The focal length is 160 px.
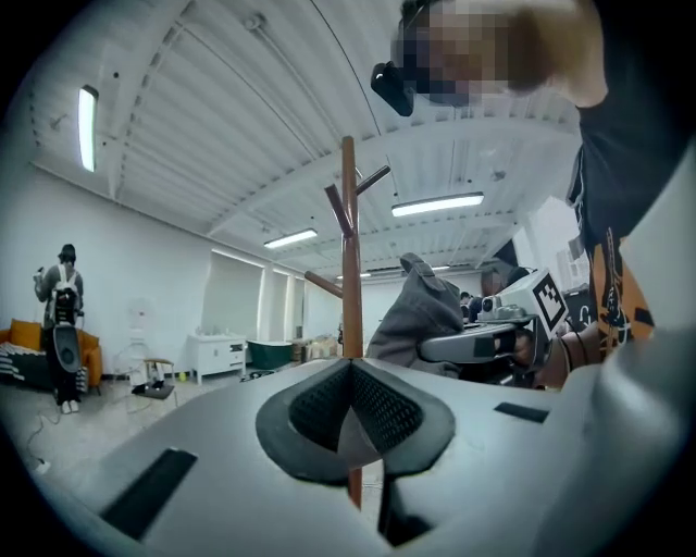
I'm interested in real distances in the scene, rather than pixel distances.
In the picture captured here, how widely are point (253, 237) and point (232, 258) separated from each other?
0.750m

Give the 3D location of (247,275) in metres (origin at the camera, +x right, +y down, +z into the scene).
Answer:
(-2.646, 0.000, 3.854)

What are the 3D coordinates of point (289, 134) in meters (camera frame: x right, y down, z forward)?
(-0.649, -1.544, 1.398)

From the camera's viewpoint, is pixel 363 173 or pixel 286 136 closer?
pixel 286 136

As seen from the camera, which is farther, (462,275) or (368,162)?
(462,275)

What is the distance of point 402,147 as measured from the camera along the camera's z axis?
1.452 meters

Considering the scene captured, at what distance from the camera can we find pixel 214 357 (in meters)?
2.492

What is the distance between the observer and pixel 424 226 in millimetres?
3085

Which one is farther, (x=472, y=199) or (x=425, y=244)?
(x=425, y=244)

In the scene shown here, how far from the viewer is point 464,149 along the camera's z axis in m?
1.376

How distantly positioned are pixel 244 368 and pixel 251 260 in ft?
8.725

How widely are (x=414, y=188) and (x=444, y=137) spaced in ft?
3.135

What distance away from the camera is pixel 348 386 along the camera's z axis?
0.308 feet

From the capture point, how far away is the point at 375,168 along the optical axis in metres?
1.860

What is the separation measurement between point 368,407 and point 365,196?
2.690m

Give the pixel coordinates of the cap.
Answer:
(420, 314)

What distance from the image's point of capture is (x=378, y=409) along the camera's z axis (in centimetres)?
7.0

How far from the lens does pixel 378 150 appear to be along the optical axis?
1531 mm
